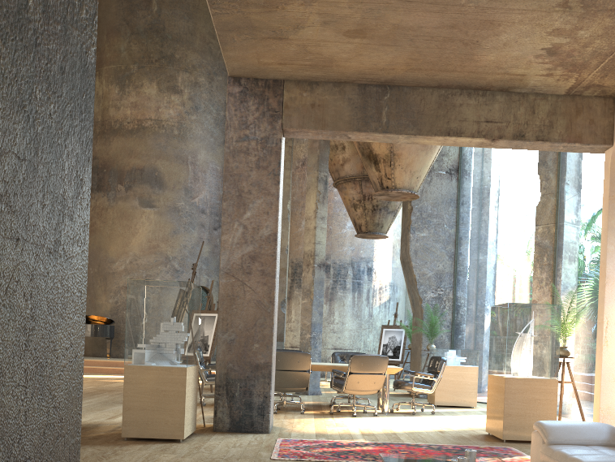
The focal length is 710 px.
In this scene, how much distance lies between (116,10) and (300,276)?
31.4ft

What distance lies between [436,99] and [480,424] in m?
4.31

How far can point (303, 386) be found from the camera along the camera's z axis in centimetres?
980

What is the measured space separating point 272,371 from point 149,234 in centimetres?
1451

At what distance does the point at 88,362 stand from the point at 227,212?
12.4 m

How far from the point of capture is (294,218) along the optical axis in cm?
2178

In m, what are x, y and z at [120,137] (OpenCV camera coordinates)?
(-5.51, -2.68, 21.99)

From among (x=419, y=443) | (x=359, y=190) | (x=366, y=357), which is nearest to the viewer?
(x=419, y=443)

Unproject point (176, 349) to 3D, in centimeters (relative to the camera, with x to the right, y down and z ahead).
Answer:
(-516, 464, 2787)

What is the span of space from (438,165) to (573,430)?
10194 millimetres

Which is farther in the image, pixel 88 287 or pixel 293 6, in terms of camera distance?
pixel 88 287

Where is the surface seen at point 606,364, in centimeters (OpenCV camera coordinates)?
(333, 146, 770)

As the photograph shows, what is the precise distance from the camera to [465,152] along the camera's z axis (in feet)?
91.1

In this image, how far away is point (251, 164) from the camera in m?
7.99

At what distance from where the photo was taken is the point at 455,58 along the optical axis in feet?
24.0

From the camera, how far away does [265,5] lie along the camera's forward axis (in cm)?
646

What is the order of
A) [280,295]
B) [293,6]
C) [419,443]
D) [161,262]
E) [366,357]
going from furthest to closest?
[161,262], [280,295], [366,357], [419,443], [293,6]

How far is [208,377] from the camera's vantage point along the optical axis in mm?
10448

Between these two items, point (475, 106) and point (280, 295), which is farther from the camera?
point (280, 295)

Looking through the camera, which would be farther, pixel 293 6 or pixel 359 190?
pixel 359 190

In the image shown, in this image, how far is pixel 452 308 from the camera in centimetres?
1416

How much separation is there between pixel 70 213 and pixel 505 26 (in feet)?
20.0

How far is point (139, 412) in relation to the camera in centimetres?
667
